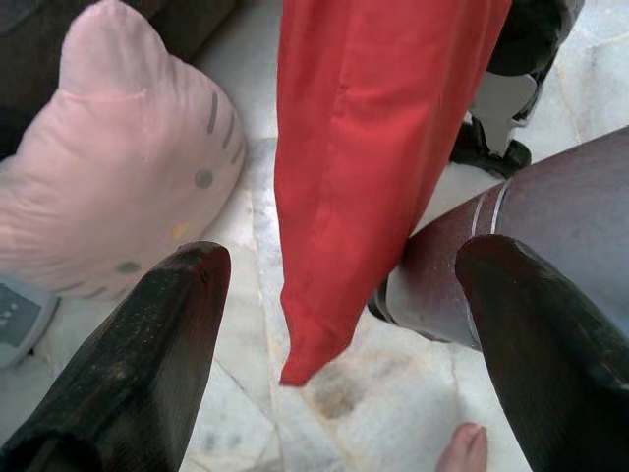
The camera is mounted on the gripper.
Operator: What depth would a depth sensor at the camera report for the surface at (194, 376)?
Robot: Roughly 0.074 m.
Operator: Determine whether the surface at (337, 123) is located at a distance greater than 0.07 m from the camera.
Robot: Yes
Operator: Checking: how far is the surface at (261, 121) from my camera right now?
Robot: 0.737 m from the camera.
